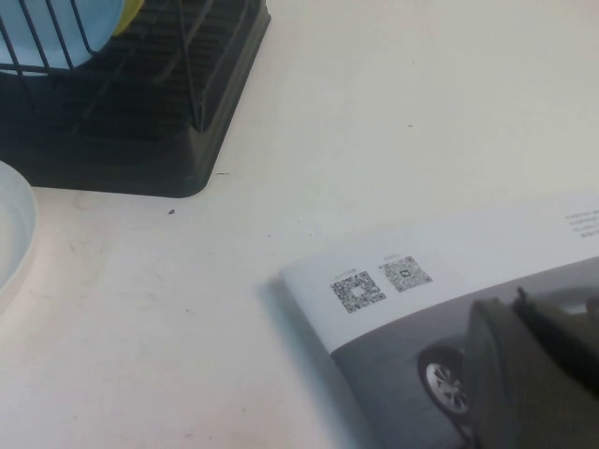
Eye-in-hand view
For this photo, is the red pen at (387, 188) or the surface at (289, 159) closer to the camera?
I can't tell, because I don't see any red pen.
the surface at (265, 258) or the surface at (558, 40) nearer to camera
Looking at the surface at (265, 258) and the surface at (558, 40), the camera sits closer to the surface at (265, 258).
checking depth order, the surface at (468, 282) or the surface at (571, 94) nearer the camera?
Out of the surface at (468, 282) and the surface at (571, 94), closest to the camera is the surface at (468, 282).
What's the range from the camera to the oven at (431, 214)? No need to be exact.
The camera can't see the oven from here.
